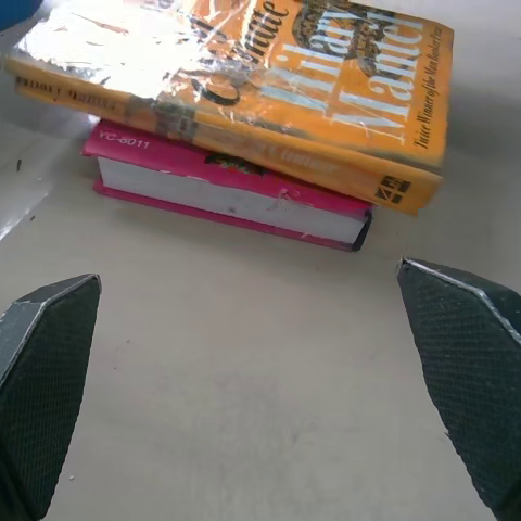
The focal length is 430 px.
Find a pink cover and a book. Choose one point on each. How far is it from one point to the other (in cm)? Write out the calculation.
Pink cover: at (116, 141), depth ~ 23.4 cm
Book: at (155, 170), depth ~ 23.0 cm
Gap in the image plane ~ 2.8 cm
Depth gap = 23.4 - 23.0 = 0.4 cm
Distance = sqrt(gap in the image plane**2 + depth gap**2) = sqrt(2.8**2 + 0.4**2) = 2.8 cm
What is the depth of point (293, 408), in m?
0.177
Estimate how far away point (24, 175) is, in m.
0.256
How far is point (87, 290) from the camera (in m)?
0.095
